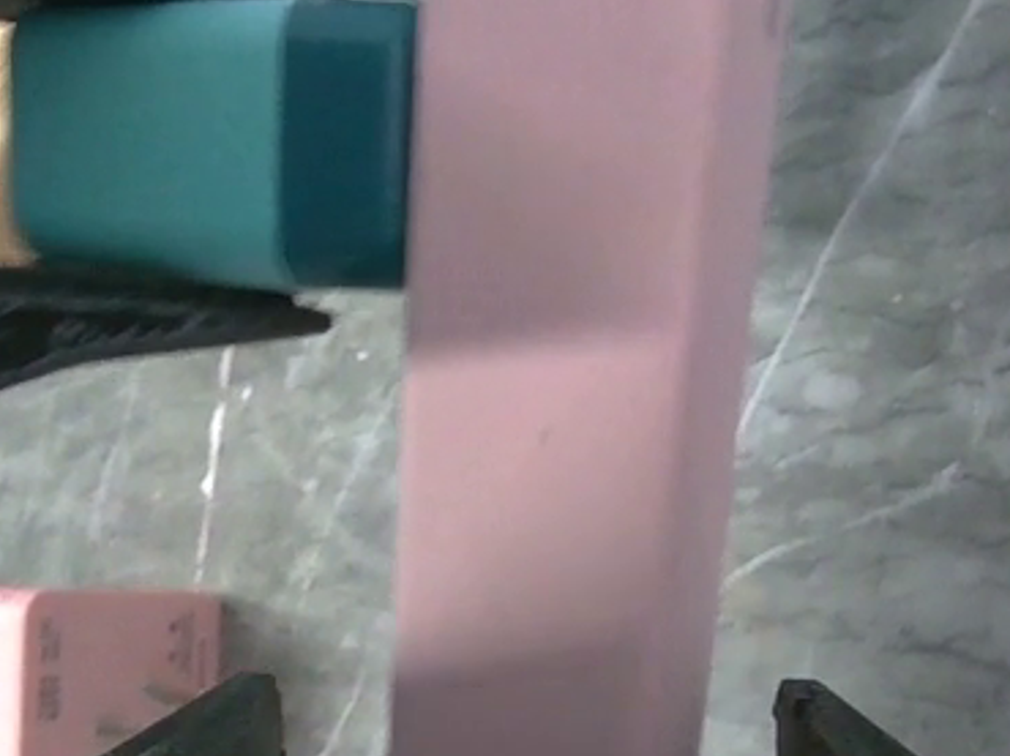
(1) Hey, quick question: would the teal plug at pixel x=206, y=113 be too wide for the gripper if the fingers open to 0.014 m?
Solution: yes
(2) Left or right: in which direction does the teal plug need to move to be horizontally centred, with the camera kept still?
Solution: right
